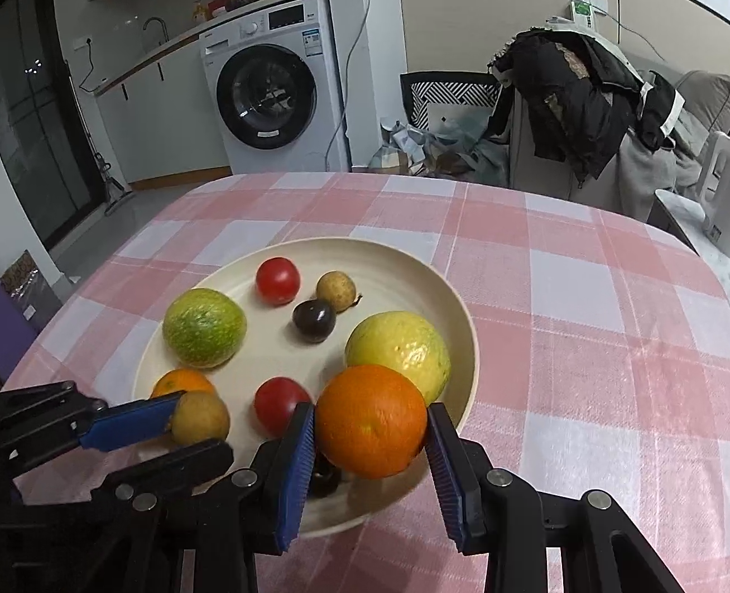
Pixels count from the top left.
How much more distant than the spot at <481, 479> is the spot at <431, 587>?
28 millimeters

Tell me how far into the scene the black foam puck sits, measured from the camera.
I don't see any black foam puck in this image.

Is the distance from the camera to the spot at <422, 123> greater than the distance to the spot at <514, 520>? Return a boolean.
True

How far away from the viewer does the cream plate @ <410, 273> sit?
216 millimeters

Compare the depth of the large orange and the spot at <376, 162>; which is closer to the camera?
The large orange

